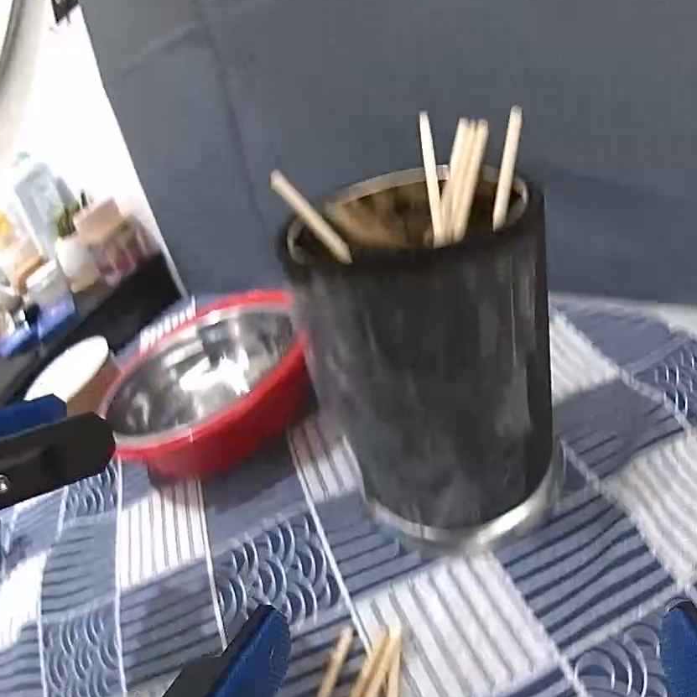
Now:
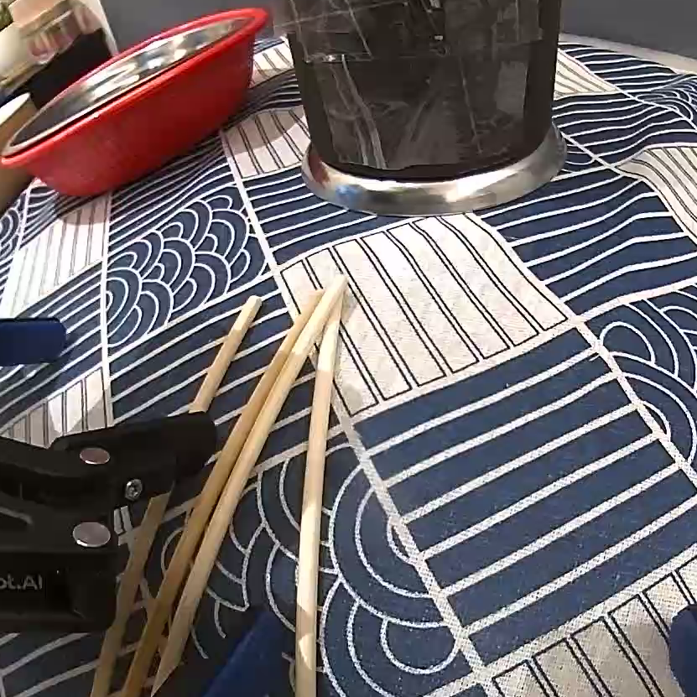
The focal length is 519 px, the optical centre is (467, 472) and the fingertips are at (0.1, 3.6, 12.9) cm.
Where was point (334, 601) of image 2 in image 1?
out of view
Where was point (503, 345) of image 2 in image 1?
[510, 679]
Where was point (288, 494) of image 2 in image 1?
out of view
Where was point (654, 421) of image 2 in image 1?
out of view
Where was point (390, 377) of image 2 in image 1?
out of view
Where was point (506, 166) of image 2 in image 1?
[517, 506]
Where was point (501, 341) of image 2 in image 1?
[509, 675]
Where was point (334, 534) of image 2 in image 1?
out of view
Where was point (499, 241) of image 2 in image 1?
[510, 588]
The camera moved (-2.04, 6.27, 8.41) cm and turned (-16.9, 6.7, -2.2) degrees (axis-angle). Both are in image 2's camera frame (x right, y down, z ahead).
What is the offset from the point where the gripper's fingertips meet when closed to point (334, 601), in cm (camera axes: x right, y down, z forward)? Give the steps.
In image 1: out of view, so can't triangulate
Estimated depth ≈ 12.1 cm
Right of the camera ≈ -3.3 cm
Down from the camera ≈ 3.2 cm
From the fingertips = (right, down, depth) − fingertips = (-3.3, 3.2, 12.1) − (0.1, 3.6, 12.9) = (-3.4, -0.4, -0.8) cm
Is that point where the fingertips would close? maybe
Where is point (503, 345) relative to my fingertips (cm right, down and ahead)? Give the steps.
In image 1: (510, 679)
Lens distortion: too large to triangulate
Estimated depth ≈ 15.1 cm
Right of the camera = (x − centre x) × depth ÷ focal length = (503 − 467) × 15.1 ÷ 519 = 1.0 cm
Down from the camera = (y − centre y) × depth ÷ focal length = (345 − 472) × 15.1 ÷ 519 = -3.7 cm
From the fingertips = (right, down, depth) − fingertips = (1.0, -3.7, 15.1) − (0.1, 3.6, 12.9) = (0.9, -7.3, 2.2) cm
Is that point where the fingertips would close? no
